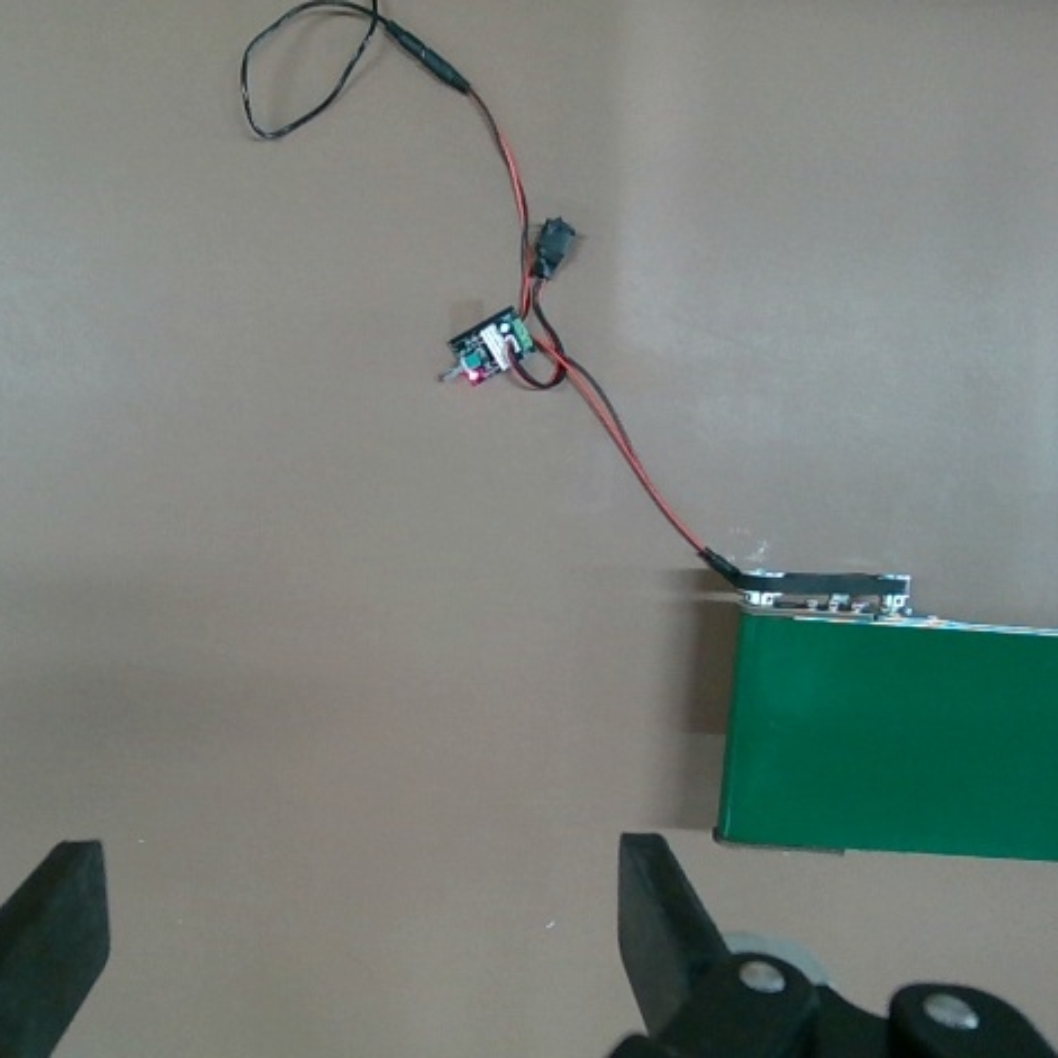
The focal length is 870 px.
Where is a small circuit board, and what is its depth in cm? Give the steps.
Position in the image: (484, 351)
Endpoints: (444, 374), (526, 328)
Span in pixels = sqrt((526 - 444)^2 + (374 - 328)^2) = 94 px
Actual span: about 6.3 cm
Distance = focal length * actual span / span in pixels = 870 * 6.3 / 94 = 58.3 cm
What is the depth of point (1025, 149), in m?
0.583
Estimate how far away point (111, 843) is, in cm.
63.1
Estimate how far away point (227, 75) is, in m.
0.579
